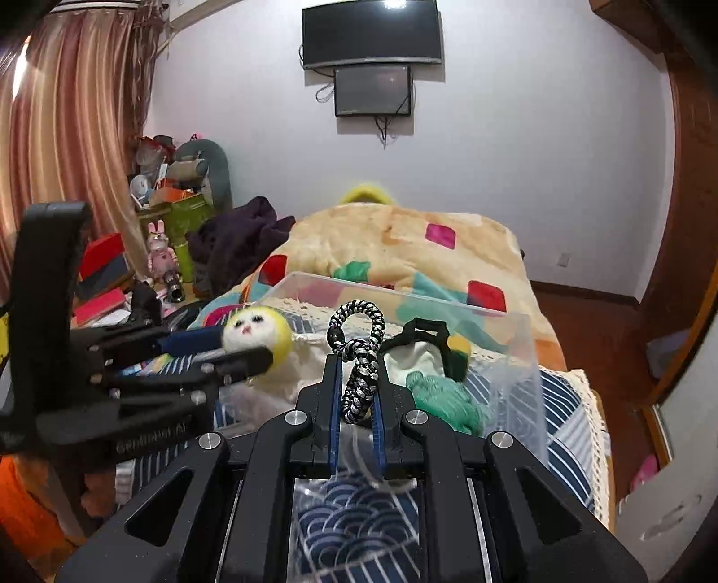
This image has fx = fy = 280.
Distance of the doll at [256, 334] relative to the black strap at [426, 328] (centimeters)? Use a full sentence.
Between the black strap at [426, 328] and the doll at [256, 334], the distance is 14.3 cm.
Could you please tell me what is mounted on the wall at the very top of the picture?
A flat-screen TV
Between the doll at [256, 334] and the black strap at [426, 328], which is at greater depth? Use a full sentence.
Between the black strap at [426, 328] and the doll at [256, 334], the one that lies farther from the camera is the black strap.
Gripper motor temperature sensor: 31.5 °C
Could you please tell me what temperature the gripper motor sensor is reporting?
The gripper motor temperature sensor is reporting 31.5 °C.
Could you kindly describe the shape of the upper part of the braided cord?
The upper part of the cord forms a rounded loop.
What's the distance between the point at [418, 359] and the box at [516, 323] (centimeters)? Use a full sentence.
Between the point at [418, 359] and the box at [516, 323], the distance is 10.4 cm.
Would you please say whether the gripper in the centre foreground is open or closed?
Closed on a cord
